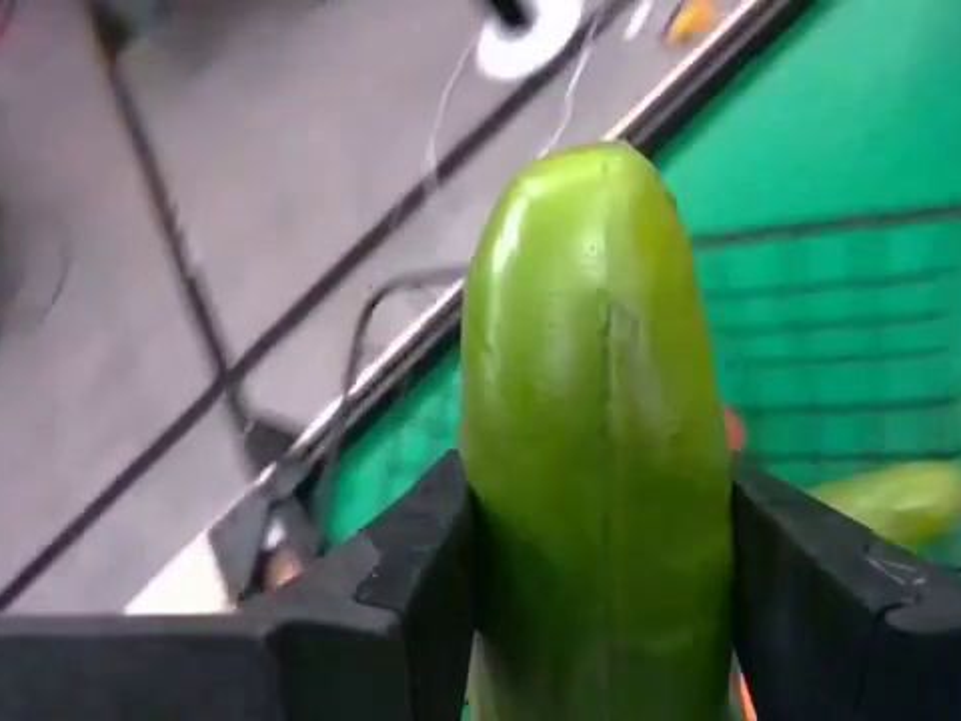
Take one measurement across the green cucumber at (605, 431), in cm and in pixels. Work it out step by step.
True span ≈ 3.5 cm
Edge pixels: (461, 431), (723, 431)
Span in the image = 723 - 461 = 262 px
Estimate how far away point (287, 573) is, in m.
0.429
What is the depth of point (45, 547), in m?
2.015
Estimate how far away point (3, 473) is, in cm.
225.4
